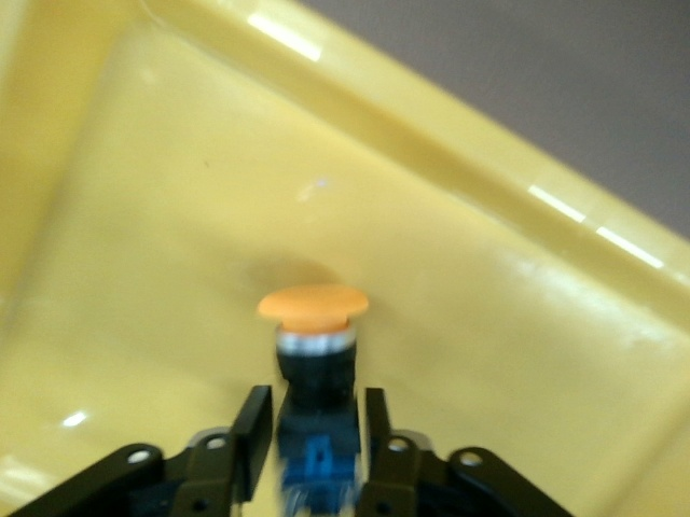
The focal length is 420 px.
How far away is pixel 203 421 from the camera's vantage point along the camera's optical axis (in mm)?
190

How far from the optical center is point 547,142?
167mm

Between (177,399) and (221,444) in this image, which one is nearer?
(221,444)

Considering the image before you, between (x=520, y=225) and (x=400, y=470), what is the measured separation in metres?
0.111

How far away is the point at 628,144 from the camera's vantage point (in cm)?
16.8

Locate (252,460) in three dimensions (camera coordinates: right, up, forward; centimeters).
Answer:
(-2.9, -6.2, 12.9)

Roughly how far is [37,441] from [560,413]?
0.245 metres

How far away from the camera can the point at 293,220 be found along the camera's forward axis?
6.76 inches

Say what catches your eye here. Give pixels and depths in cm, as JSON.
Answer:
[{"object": "slick yellow tray floor", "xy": [485, 323], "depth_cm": 18.4}, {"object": "yellow button", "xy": [313, 334], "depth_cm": 14.9}]

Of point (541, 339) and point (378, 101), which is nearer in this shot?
point (378, 101)

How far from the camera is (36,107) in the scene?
15.1 cm

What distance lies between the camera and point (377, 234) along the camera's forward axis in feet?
0.571

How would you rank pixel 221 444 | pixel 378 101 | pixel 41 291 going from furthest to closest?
pixel 41 291 > pixel 378 101 > pixel 221 444

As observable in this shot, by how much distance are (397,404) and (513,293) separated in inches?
2.86

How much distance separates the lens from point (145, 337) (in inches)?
7.09

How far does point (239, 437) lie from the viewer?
0.404 ft

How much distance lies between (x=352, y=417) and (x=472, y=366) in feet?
0.220

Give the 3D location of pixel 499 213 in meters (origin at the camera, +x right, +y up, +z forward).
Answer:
(0.062, 0.019, 0.171)
